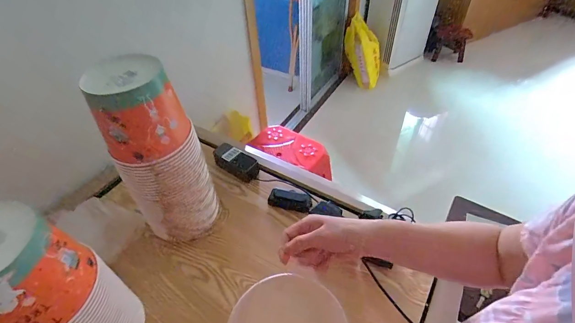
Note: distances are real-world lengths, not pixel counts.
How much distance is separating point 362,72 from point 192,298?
7.303ft

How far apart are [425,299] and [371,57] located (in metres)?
2.09

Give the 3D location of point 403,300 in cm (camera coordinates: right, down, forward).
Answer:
(22.8, 27.4, 62.0)

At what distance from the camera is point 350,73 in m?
2.48

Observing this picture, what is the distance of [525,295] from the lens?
306 millimetres

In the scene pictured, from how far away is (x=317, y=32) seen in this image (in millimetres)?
2086

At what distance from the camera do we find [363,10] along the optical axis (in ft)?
6.62

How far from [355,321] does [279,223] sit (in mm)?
264

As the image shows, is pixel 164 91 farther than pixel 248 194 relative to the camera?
No

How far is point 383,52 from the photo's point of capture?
2509 mm

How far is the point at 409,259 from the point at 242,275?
367 mm

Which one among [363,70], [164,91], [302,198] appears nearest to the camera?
[164,91]

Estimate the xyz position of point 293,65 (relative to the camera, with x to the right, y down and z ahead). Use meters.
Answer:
(0.045, -0.755, 2.459)

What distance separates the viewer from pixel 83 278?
0.44 m

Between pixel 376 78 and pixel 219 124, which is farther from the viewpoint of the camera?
pixel 376 78

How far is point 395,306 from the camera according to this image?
1.995 ft

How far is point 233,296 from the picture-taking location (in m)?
0.63

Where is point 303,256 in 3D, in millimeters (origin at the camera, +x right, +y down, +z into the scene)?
(21, 126, 414)

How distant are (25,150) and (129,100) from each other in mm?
447

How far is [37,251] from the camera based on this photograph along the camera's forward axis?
1.228ft

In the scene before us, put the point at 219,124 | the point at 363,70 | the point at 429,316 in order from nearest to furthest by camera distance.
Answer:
the point at 429,316 < the point at 219,124 < the point at 363,70

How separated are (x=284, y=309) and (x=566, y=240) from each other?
446 mm

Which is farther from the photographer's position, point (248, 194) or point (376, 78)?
point (376, 78)
